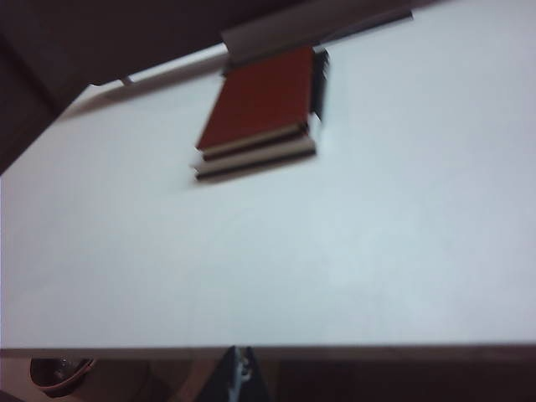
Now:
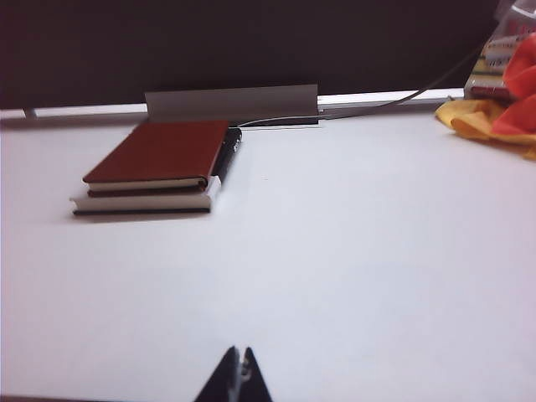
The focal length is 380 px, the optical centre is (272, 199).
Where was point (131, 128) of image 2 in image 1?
[218, 75]
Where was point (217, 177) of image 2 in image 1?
[315, 115]
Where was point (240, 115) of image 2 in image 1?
[322, 29]
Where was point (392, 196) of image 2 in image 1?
[518, 94]
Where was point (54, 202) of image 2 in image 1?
[176, 169]
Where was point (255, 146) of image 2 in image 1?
[344, 64]
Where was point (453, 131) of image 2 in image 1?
out of view
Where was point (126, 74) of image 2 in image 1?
[199, 18]
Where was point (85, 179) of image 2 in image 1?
[197, 147]
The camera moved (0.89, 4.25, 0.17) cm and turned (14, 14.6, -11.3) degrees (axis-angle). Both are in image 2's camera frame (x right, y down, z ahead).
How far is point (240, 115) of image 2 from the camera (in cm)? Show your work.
Match in image 1: (322, 29)
Lens distortion: small
Without the rotation = (322, 29) rotated by (-14, -14.6, 11.3) degrees = (246, 135)
Shift in y = 135 - 115 = 20 px
Pixels from centre = 135 - 199 = -64 px
Depth = (focal length × move down - pixels from centre × move ahead) / shift = (380 × 4.25 - (-64) × 0.17) / 20 = (1615 - (-10.88)) / 20 = 1625.88 / 20 = 81.3 cm
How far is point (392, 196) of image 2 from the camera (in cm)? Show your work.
Match in image 1: (518, 94)
Lens distortion: small
Without the rotation = (518, 94) rotated by (-14, -14.6, 11.3) degrees = (399, 230)
Shift in y = 230 - 196 = 34 px
Pixels from centre = 230 - 199 = 31 px
Depth = (focal length × move down - pixels from centre × move ahead) / shift = (380 × 4.25 - 31 × 0.17) / 34 = (1615 - 5.27) / 34 = 1609.73 / 34 = 47.3 cm
